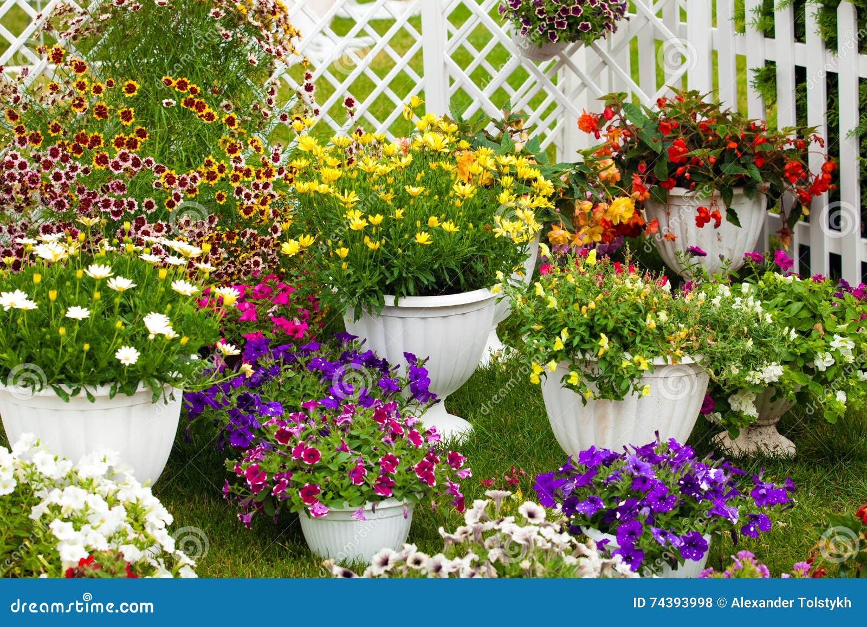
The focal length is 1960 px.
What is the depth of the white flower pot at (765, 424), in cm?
584.8
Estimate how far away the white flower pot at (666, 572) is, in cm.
446.5
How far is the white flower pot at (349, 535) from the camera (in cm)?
470.3
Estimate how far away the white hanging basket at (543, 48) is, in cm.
855.5
